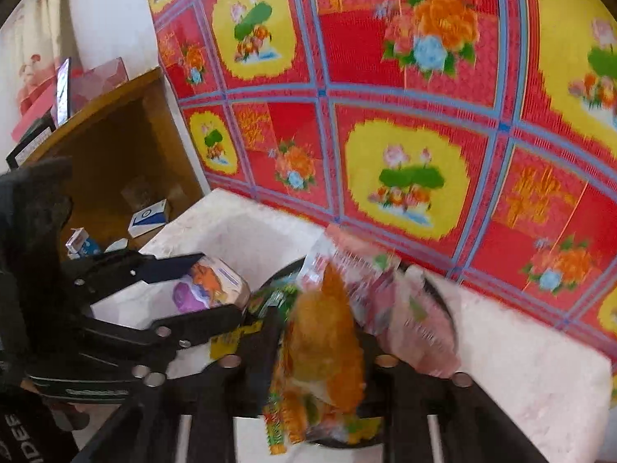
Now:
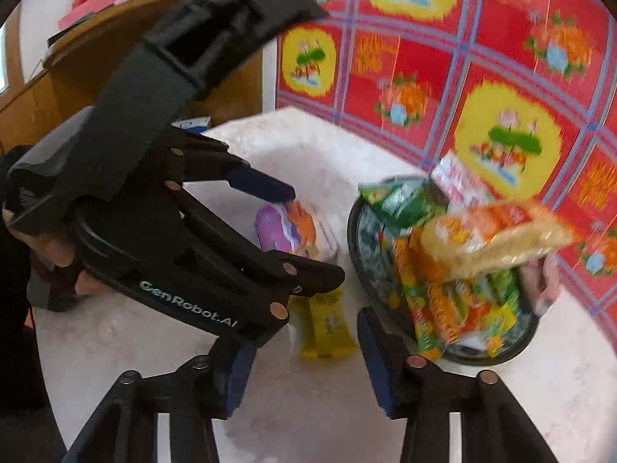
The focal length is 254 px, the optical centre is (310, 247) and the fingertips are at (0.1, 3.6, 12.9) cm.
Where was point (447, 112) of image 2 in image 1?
[333, 167]
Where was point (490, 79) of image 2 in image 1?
[360, 119]
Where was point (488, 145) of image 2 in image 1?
[385, 190]
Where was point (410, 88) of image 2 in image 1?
[294, 153]
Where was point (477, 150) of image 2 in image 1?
[376, 198]
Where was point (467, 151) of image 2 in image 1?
[366, 202]
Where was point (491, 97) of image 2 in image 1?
[368, 138]
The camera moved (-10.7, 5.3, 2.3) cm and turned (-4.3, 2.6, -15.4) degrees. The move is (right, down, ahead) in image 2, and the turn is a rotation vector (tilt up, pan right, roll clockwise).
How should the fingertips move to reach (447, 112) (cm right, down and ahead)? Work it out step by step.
In image 1: (333, 167)
Lens distortion: too large to triangulate
Estimated depth ≈ 20.6 cm
Right of the camera ≈ 14.0 cm
Down from the camera ≈ -13.8 cm
From the fingertips = (right, down, depth) - fingertips = (14.0, -13.8, 20.6) - (0.1, 3.6, 12.9) = (13.9, -17.4, 7.7) cm
Is that point where the fingertips would close? no
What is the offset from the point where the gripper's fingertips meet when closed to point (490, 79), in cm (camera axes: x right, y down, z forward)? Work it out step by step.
In image 1: (360, 119)
Lens distortion: too large to triangulate
Estimated depth ≈ 15.0 cm
Right of the camera ≈ 16.5 cm
Down from the camera ≈ -15.4 cm
From the fingertips = (right, down, depth) - fingertips = (16.5, -15.4, 15.0) - (0.1, 3.6, 12.9) = (16.4, -19.0, 2.1) cm
Is that point where the fingertips would close? no
